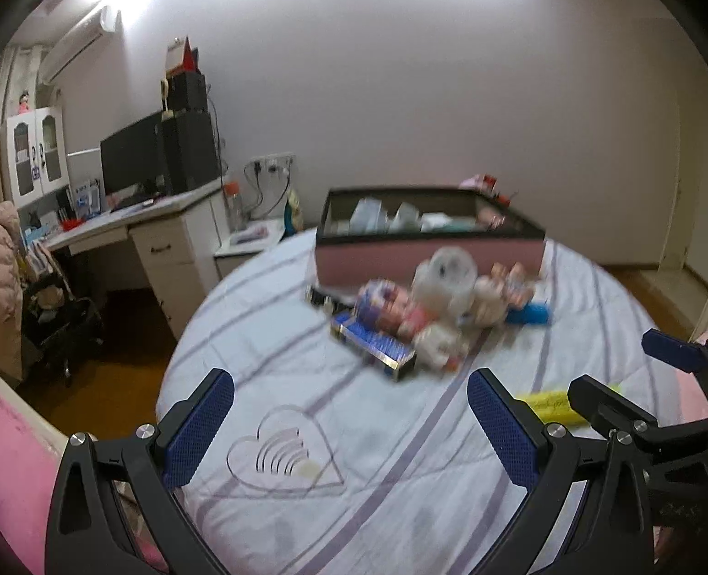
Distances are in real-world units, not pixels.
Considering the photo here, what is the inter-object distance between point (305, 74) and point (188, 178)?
74.0 cm

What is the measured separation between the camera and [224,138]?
3.960 feet

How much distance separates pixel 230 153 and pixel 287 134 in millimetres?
321

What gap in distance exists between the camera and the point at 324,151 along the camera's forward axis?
128.1cm

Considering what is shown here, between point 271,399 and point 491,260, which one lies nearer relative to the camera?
point 271,399

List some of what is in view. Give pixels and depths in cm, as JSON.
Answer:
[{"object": "white striped cloth", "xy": [309, 491], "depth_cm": 12.0}, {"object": "blue box", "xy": [373, 343], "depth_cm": 21.0}]

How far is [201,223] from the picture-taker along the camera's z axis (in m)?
1.034

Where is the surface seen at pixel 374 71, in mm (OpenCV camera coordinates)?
(104, -1041, 1069)

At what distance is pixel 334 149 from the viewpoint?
4.199 feet

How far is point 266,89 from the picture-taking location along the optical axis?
43.04 inches

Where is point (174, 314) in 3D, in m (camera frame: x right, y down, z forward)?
(-0.829, 0.123, 1.116)

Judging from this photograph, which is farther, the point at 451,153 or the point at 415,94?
the point at 451,153

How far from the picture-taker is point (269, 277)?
13.00 inches

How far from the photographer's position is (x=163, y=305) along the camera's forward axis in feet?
3.567

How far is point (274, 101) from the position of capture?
1132mm

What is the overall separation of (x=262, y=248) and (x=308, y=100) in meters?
0.762

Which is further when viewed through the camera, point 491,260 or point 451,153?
point 451,153

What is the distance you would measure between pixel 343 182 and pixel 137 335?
4.930ft
